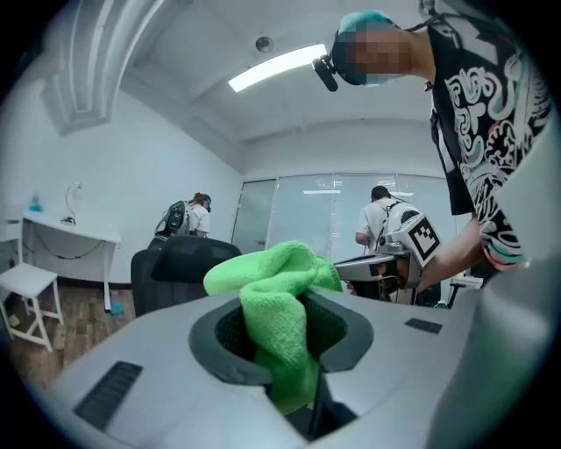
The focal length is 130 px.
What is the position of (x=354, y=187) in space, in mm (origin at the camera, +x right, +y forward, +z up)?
(1278, 2067, 603)

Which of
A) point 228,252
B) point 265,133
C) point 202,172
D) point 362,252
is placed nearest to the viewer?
point 228,252

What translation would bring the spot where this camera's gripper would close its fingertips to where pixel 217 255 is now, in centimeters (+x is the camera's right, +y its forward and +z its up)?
(-27.8, 42.4, -9.2)

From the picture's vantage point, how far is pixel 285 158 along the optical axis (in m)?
2.731

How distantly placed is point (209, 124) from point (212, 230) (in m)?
2.180

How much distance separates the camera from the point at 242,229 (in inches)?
114.34

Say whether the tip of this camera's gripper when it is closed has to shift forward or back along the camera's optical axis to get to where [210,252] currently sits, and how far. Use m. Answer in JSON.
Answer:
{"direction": "forward", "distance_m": 0.411}

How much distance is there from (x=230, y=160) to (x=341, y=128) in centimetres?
252.1

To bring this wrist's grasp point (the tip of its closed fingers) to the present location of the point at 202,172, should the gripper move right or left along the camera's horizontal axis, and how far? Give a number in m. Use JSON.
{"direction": "left", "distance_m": 1.462}

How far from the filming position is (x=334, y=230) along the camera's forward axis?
209.1 cm

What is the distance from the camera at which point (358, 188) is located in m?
2.029

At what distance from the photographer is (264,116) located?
2326 millimetres

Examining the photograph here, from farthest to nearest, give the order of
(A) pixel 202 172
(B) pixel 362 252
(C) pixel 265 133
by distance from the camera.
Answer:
(C) pixel 265 133, (A) pixel 202 172, (B) pixel 362 252

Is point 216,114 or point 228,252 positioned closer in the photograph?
point 228,252

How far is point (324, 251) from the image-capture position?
2.085m

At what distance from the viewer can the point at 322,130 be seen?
2.457 meters

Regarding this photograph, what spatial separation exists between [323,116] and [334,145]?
0.625 metres

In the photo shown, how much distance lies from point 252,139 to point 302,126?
1.382 meters

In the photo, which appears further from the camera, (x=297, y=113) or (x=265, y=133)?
(x=265, y=133)

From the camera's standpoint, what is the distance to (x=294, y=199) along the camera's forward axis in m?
2.499

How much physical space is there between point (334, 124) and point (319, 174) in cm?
121.4

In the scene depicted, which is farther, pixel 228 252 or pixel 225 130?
pixel 225 130

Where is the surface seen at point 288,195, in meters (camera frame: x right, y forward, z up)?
(0.169, 2.570, 0.517)

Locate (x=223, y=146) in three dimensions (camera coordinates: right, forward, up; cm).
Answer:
(-125.7, 255.7, 166.1)

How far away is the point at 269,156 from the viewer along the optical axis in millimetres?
2924

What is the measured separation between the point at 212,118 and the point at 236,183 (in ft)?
5.069

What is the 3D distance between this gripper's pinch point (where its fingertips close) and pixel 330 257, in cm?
213.7
